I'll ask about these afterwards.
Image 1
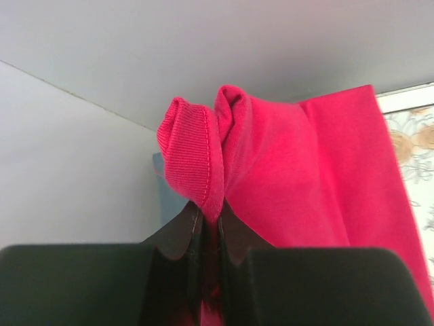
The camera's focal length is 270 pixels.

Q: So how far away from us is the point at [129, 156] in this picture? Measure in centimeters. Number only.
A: 35.8
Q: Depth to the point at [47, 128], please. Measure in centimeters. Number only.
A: 26.2
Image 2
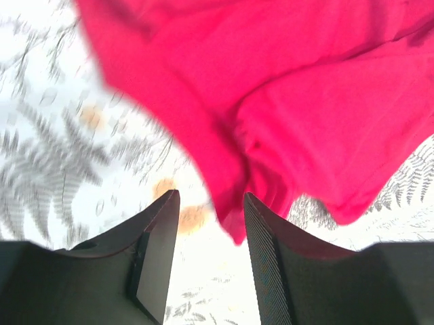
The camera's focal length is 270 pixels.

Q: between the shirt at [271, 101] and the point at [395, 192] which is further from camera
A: point at [395, 192]
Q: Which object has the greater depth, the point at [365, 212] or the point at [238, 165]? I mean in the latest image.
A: point at [365, 212]
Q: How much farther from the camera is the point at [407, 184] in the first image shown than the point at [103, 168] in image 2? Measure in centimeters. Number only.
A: 6.7
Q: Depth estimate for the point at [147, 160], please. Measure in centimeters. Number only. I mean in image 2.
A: 21.5
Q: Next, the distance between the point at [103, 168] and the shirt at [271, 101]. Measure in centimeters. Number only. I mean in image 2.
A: 14.1
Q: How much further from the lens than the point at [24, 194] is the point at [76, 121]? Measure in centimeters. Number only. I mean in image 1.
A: 5.5
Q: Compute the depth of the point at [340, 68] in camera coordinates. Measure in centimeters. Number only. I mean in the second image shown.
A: 20.6
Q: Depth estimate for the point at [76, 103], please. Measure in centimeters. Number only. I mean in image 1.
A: 29.4
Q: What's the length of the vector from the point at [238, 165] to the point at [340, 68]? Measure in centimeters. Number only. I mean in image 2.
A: 11.1
